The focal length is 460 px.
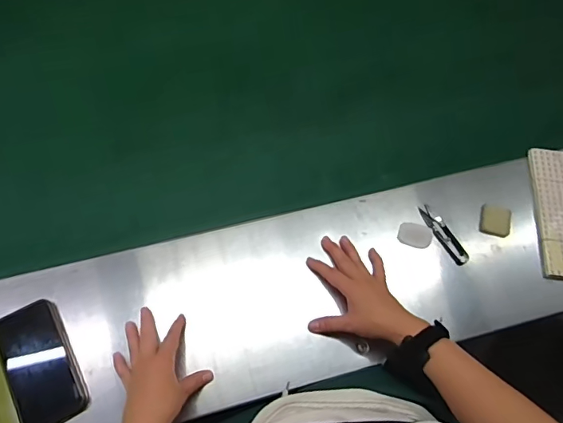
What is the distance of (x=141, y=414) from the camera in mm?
490

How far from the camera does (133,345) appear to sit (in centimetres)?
58.9

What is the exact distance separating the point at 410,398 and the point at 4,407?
1.690 feet

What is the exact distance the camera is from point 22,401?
56.1 centimetres

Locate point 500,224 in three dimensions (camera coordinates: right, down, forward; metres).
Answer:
(0.331, 0.020, 0.700)

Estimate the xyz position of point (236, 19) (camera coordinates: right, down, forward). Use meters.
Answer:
(-0.076, -0.322, 0.779)

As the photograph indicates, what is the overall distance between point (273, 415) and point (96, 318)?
28.7 cm

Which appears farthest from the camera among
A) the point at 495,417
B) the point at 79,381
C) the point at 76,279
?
the point at 76,279

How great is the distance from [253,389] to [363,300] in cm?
18.2

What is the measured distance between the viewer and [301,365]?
60.9 cm

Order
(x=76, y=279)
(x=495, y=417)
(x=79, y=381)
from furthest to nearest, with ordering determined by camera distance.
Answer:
(x=76, y=279)
(x=79, y=381)
(x=495, y=417)

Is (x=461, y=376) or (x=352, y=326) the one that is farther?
(x=352, y=326)

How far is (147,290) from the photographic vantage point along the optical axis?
0.645 meters

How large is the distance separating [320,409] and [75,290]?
0.375 m

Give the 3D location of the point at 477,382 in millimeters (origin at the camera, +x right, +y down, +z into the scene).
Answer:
(212, 185, 501)

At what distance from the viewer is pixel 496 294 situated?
0.692 meters

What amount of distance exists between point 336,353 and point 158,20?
60.4 cm

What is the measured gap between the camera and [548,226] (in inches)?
27.98

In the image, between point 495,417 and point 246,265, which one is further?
point 246,265

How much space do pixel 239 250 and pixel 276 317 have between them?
111mm

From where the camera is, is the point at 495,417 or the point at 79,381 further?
the point at 79,381

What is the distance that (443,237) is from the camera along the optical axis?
689 millimetres

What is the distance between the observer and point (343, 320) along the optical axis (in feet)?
1.989
